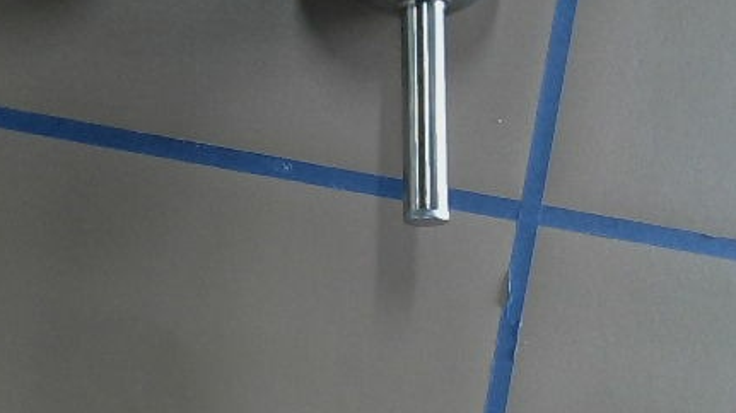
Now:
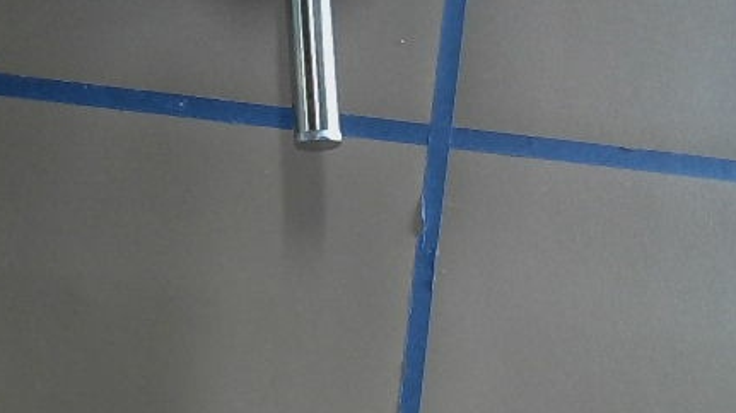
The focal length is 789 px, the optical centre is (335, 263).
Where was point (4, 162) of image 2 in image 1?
[115, 213]
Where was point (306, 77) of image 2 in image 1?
[419, 158]
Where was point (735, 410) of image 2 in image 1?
out of view
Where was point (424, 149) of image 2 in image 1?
[513, 224]
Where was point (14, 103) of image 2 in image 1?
[129, 157]
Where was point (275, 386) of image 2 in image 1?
out of view
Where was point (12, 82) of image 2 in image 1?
[129, 137]
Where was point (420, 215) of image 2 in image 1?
[507, 287]
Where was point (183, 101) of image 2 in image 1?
[288, 165]
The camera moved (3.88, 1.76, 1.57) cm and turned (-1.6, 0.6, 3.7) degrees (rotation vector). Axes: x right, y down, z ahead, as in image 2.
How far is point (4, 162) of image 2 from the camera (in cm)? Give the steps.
Match in image 1: (115, 213)
Lens distortion: small
With the camera's turn undone = (115, 213) rotated by (1.6, -0.6, -3.7) degrees = (102, 205)
Parallax in x = 102 - 4 = 98 px
Pixels from centre = 102 - 335 = -233 px
Depth = (focal length * move right - pixels from centre * move ahead) / parallax = (789 * 3.88 - (-233) * 1.57) / 98 = (3061.32 - (-365.81)) / 98 = 3427.13 / 98 = 35.0 cm
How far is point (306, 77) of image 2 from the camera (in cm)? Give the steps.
Match in image 1: (419, 158)
Lens distortion: small
With the camera's turn undone = (419, 158) rotated by (1.6, -0.6, -3.7) degrees = (403, 131)
Parallax in x = 403 - 306 = 97 px
Pixels from centre = 403 - 335 = 68 px
Depth = (focal length * move right - pixels from centre * move ahead) / parallax = (789 * 3.88 - 68 * 1.57) / 97 = (3061.32 - 106.76) / 97 = 2954.56 / 97 = 30.5 cm
